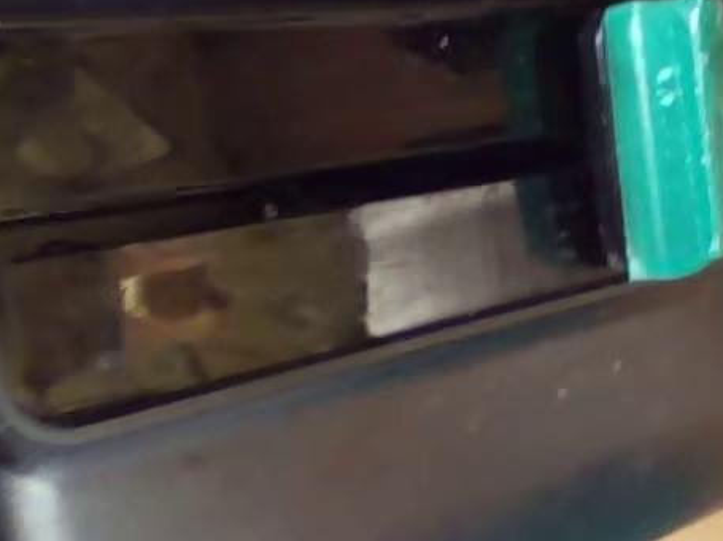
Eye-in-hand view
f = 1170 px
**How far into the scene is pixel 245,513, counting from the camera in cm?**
21.4 centimetres

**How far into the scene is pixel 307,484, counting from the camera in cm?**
22.0 centimetres

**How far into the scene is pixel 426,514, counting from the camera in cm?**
23.5 centimetres

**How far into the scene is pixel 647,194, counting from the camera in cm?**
24.6 centimetres

